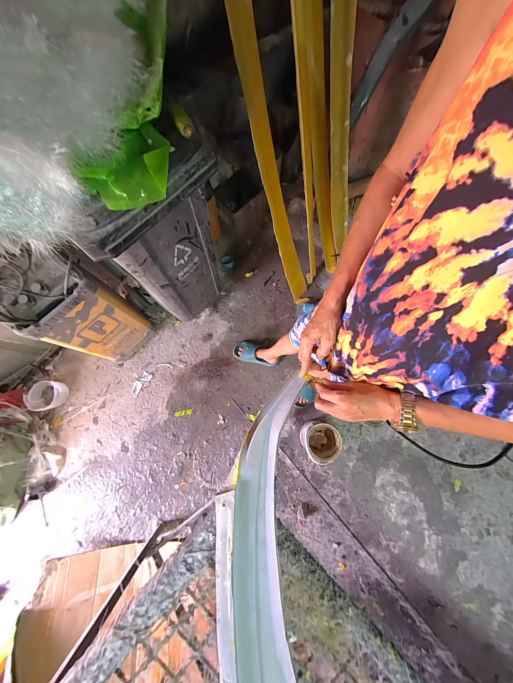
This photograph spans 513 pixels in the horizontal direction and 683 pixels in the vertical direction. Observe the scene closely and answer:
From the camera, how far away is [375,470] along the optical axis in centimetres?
118.0

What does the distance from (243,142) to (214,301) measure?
942mm

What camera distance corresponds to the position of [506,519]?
1.134 metres

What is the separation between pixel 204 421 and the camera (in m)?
1.252

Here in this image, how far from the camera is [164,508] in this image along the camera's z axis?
3.792 ft

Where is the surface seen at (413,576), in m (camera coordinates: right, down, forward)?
(0.750, 1.124, 1.080)

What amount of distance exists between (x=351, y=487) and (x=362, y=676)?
0.814m

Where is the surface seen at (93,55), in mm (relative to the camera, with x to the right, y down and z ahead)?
(-315, -552, 435)

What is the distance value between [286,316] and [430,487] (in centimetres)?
117.0

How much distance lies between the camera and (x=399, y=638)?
1003 millimetres

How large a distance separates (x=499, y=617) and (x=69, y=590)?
193.4 cm

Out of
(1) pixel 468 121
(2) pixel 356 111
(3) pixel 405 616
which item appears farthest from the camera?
(3) pixel 405 616

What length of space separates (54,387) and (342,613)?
154.2cm

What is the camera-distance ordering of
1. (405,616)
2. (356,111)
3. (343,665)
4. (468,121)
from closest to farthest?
(468,121) → (343,665) → (356,111) → (405,616)

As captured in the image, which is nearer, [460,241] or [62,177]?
[460,241]

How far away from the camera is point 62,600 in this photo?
0.980m

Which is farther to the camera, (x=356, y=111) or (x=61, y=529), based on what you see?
(x=61, y=529)

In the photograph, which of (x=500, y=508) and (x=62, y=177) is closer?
(x=62, y=177)

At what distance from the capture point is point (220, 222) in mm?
1449

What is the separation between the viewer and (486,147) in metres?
0.163

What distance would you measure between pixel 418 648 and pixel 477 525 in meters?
0.599

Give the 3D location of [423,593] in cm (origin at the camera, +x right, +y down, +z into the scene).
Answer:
(78.6, 118.4, 106.1)

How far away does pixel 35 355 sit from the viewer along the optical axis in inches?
51.36
